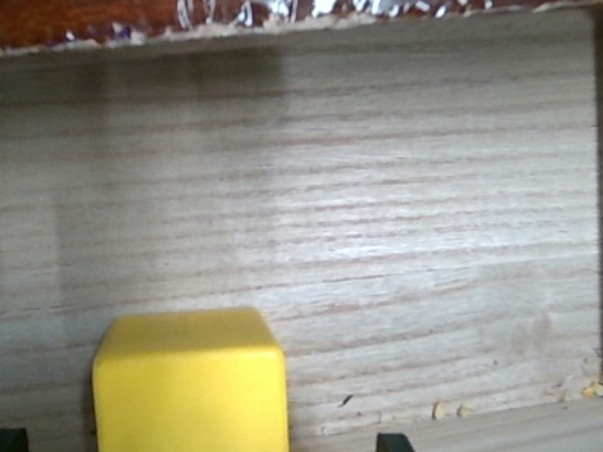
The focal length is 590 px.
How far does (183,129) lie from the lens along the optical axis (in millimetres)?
192

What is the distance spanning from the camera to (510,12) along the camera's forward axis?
12.2cm

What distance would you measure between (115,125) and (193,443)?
0.333 feet

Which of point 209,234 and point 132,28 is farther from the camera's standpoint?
point 209,234

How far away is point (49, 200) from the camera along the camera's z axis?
7.30 inches

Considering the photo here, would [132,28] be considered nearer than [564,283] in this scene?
Yes

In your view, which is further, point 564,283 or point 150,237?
point 564,283

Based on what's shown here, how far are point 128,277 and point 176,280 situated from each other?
0.052 feet

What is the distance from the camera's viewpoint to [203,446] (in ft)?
0.50

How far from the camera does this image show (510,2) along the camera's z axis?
119mm

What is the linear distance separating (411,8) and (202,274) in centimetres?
11.4

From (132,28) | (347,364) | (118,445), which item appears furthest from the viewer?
(347,364)

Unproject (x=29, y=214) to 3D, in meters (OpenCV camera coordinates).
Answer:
(-0.088, -0.004, 0.184)

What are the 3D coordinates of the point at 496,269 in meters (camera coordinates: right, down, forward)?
(0.070, 0.016, 0.219)

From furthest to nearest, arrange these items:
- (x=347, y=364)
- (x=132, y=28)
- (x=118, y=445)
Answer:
1. (x=347, y=364)
2. (x=118, y=445)
3. (x=132, y=28)

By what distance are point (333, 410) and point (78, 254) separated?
0.10 metres

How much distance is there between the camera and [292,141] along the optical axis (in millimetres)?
200

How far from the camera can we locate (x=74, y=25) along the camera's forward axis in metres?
0.10

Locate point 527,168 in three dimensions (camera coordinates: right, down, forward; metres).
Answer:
(0.080, -0.020, 0.218)

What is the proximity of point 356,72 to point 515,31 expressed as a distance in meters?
0.06

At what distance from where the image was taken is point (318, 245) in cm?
20.5

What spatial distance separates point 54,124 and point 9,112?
0.01m

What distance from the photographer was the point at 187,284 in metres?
0.20
